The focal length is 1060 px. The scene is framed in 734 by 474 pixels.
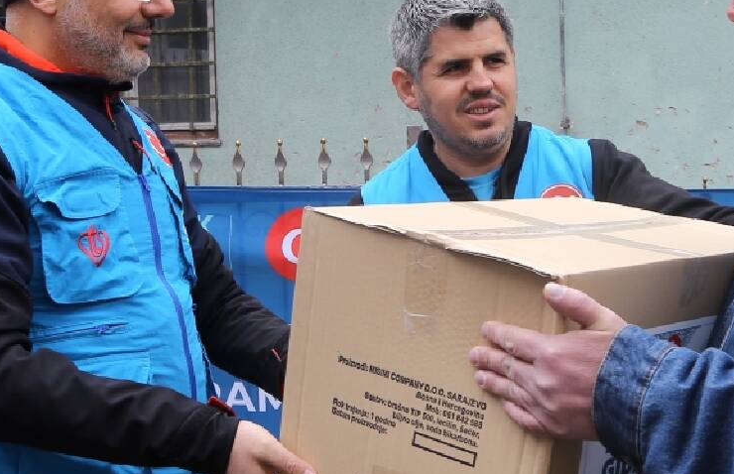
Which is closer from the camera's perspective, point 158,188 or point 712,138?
point 158,188

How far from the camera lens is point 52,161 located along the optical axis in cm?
179

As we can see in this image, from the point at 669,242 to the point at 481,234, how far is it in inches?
10.9

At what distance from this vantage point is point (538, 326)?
1238 mm

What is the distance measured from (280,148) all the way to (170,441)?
2858 millimetres

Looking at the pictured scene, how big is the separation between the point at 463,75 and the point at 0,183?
43.3 inches

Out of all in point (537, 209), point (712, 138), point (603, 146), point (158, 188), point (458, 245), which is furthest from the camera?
point (712, 138)

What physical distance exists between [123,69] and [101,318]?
1.73 feet

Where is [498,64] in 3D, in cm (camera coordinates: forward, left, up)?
(243, -30, 40)

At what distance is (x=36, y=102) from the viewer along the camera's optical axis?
1.86 metres

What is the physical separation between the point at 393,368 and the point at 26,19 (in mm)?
1100

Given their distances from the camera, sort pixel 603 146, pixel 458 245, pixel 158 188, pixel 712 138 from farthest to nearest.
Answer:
pixel 712 138
pixel 603 146
pixel 158 188
pixel 458 245

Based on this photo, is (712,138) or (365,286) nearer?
(365,286)

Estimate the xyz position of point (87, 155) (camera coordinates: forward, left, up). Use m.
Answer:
(1.85, 0.48, 0.14)

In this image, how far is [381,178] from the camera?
8.20 ft

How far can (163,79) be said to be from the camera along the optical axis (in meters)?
7.41

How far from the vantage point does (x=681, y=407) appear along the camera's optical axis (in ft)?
3.70

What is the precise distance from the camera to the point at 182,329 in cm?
191

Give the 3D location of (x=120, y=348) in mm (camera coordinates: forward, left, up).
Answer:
(1799, 412, -187)

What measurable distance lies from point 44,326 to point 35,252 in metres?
0.12

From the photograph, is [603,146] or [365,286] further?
[603,146]

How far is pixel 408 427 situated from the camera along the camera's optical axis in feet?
4.57

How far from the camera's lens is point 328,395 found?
151 centimetres
